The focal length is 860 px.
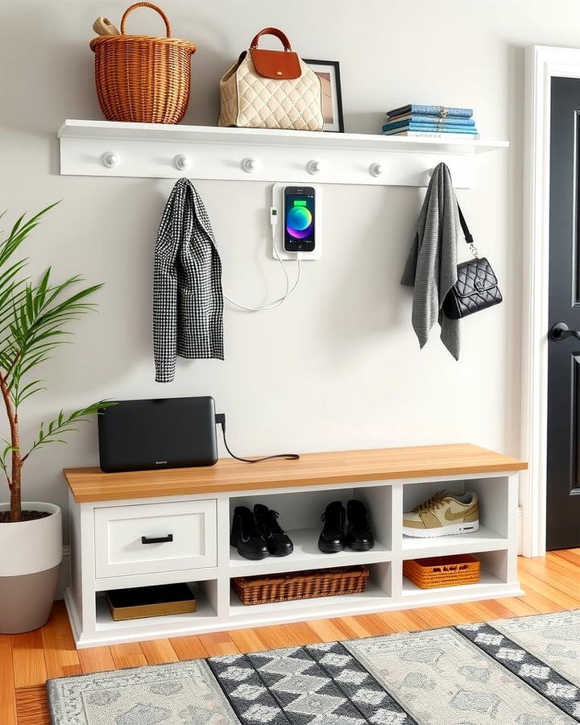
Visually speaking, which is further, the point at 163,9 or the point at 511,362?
the point at 511,362

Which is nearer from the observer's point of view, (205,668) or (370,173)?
(205,668)

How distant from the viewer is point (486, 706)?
2201 mm

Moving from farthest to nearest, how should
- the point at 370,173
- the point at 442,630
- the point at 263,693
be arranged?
the point at 370,173
the point at 442,630
the point at 263,693

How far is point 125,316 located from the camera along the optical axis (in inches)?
117

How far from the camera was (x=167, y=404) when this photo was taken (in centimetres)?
290

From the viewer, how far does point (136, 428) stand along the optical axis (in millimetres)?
2863

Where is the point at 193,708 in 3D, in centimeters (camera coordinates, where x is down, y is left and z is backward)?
(88, 25, -219)

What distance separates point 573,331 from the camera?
3467 mm

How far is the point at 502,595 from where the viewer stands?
3.02 m

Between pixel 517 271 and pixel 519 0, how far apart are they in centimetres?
105

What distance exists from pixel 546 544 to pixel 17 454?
213cm

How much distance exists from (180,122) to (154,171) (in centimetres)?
19

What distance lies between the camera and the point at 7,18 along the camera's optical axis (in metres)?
2.78

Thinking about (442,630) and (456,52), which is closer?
(442,630)

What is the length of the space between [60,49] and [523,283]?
6.35ft

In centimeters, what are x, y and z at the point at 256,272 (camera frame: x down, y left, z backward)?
(-32, 12, -309)

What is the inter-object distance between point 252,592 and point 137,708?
0.68 meters

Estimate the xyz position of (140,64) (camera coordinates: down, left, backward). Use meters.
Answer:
(-0.93, 0.47, -2.68)

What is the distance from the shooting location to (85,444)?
2.96 meters

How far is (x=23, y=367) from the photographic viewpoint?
2881 millimetres

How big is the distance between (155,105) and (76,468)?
1.25m

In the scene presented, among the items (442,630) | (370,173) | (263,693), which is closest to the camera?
(263,693)
